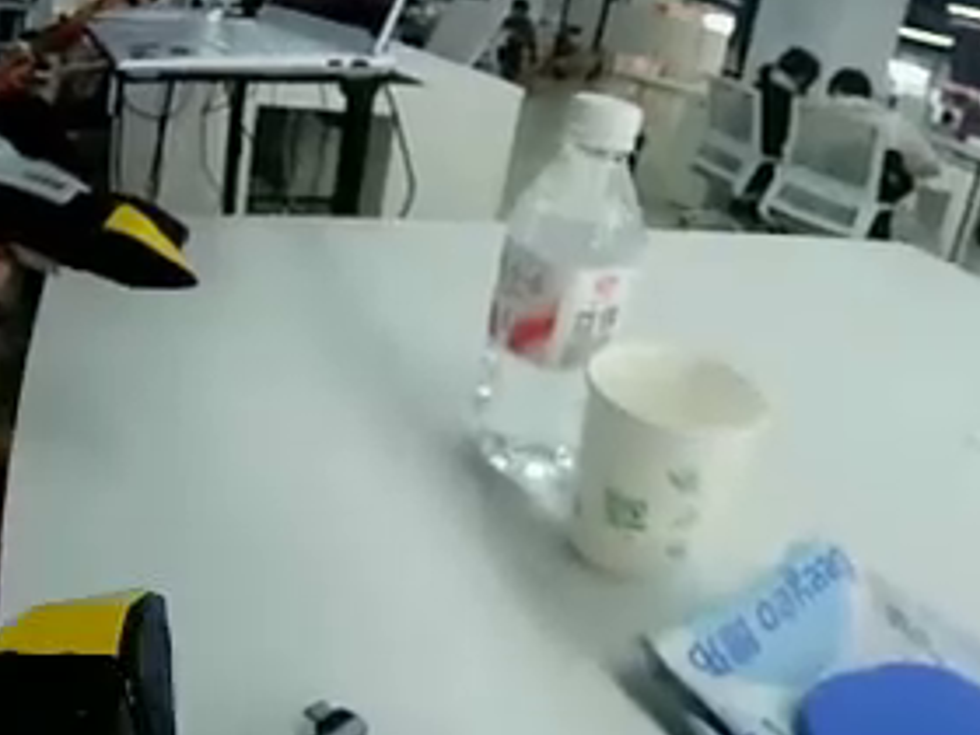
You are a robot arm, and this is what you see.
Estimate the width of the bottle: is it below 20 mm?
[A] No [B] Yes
A

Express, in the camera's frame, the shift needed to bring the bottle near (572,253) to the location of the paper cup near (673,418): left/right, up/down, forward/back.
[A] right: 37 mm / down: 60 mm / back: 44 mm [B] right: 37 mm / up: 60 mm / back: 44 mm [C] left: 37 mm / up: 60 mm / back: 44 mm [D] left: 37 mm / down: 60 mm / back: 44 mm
A

